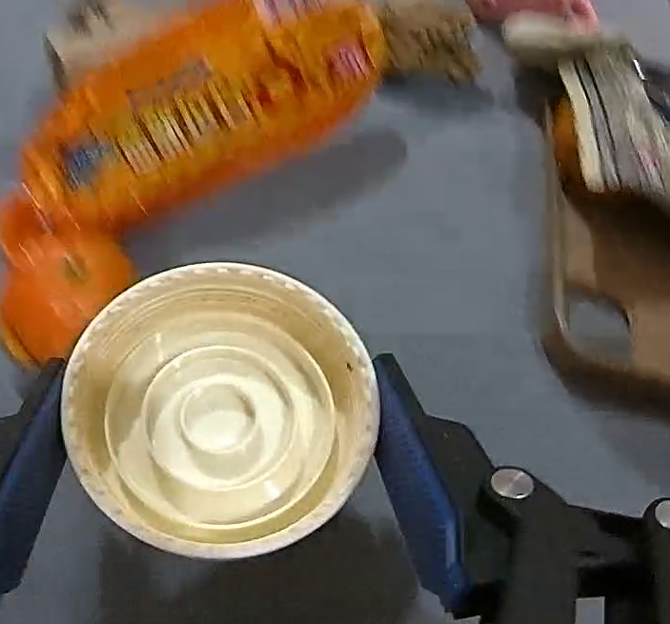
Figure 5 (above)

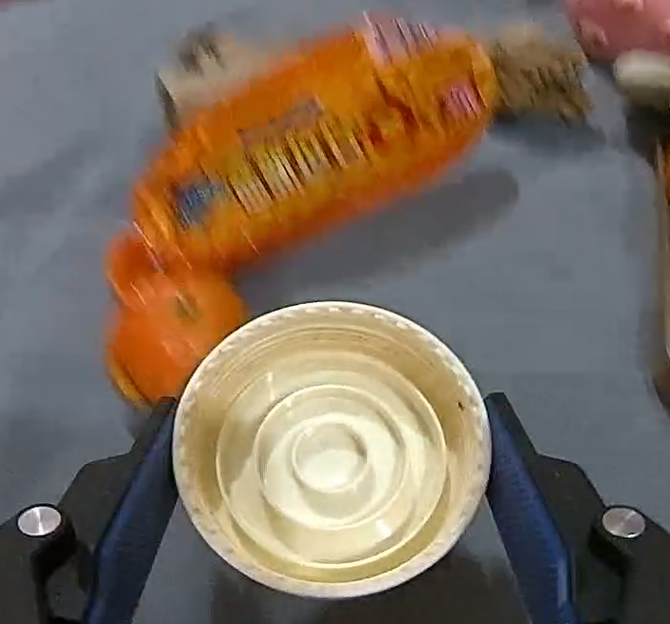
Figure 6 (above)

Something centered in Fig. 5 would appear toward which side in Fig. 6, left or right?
right
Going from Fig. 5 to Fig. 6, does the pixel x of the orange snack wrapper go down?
no
